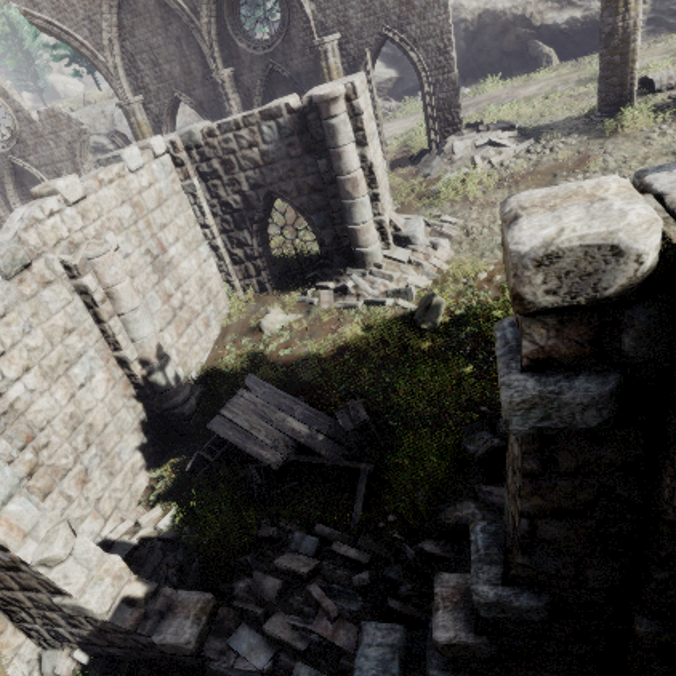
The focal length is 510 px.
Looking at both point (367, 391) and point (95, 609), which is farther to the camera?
point (367, 391)

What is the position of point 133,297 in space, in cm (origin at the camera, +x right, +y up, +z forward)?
(-417, 80, 1042)

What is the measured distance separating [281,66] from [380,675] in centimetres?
1811

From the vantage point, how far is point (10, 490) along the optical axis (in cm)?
646

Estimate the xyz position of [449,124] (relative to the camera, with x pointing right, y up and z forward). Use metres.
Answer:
(3.65, 6.98, 17.69)

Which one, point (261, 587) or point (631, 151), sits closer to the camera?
point (261, 587)

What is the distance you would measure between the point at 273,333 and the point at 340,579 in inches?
285

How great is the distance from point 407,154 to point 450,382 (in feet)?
42.4

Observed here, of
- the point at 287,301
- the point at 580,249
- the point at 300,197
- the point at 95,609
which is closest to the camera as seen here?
the point at 580,249

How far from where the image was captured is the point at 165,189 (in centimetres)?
1299

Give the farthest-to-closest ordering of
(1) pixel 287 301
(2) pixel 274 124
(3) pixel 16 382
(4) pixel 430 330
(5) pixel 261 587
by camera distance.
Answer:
(1) pixel 287 301 > (2) pixel 274 124 > (4) pixel 430 330 > (3) pixel 16 382 > (5) pixel 261 587

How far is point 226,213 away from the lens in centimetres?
1414

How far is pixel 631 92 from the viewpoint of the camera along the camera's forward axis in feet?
51.8

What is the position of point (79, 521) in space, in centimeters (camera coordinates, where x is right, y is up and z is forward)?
(-479, -341, 910)

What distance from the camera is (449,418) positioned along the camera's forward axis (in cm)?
969

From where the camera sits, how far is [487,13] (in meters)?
27.0

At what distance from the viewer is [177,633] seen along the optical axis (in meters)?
6.82

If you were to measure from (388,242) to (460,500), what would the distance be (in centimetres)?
748

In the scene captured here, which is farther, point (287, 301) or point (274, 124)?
point (287, 301)

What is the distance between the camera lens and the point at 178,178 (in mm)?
13571

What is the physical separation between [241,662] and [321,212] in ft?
34.0

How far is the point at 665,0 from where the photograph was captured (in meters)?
24.8

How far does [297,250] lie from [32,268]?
321 inches
